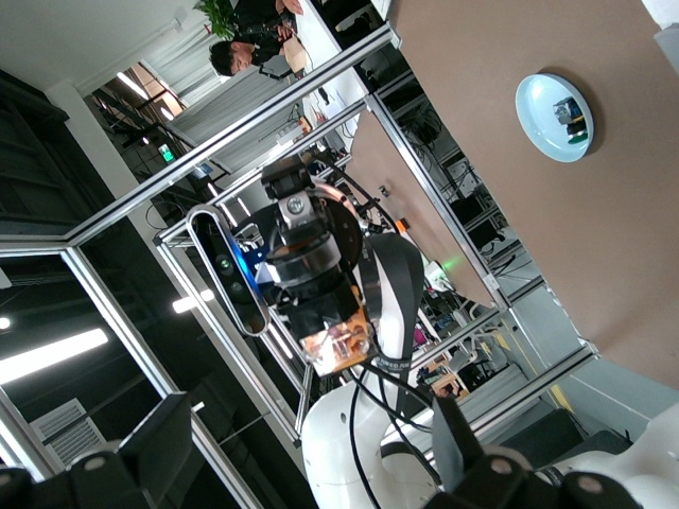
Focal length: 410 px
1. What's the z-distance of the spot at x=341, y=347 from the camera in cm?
22.5
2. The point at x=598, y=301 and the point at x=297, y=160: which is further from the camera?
point at x=598, y=301
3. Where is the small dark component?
On the white plate.
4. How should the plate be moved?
Grip it gently by the rim and keep it level so the small item on it doesn't slide off.
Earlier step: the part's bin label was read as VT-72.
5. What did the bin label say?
The bin label said VT-72.
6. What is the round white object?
It is a shallow plate or dish.
